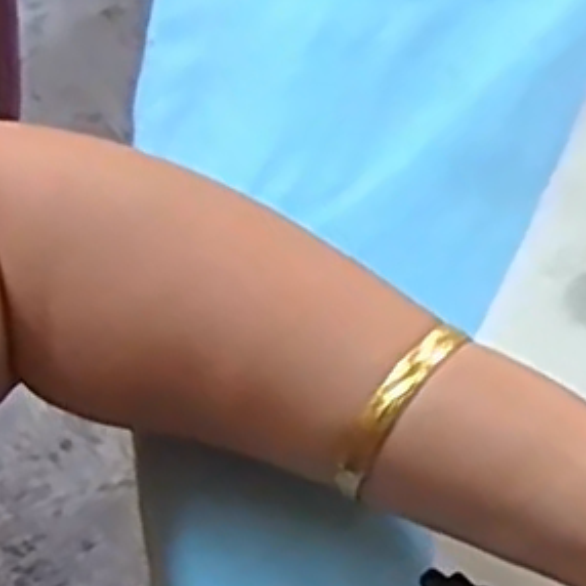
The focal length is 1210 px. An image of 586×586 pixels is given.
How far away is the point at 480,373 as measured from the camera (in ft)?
1.013

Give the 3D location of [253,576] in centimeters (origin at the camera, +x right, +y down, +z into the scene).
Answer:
(-1.1, 8.0, 33.9)

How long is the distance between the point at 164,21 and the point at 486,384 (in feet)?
0.702

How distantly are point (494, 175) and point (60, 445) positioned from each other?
91.7cm

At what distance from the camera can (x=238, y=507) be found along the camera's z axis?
0.347 metres

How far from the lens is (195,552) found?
0.344 metres

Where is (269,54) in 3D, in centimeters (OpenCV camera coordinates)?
(-0.8, -8.6, 43.5)

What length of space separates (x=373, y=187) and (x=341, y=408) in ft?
0.400

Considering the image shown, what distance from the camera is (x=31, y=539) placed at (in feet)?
3.956

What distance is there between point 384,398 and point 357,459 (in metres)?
0.019

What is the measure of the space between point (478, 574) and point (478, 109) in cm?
16.9

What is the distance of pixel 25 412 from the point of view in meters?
1.260

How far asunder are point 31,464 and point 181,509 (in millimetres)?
928

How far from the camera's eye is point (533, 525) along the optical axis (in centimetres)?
28.7

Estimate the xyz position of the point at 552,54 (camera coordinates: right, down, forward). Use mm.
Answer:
(94, -87, 441)

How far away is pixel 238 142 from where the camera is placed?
41.6cm

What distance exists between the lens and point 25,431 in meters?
1.254

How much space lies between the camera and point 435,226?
40.2cm
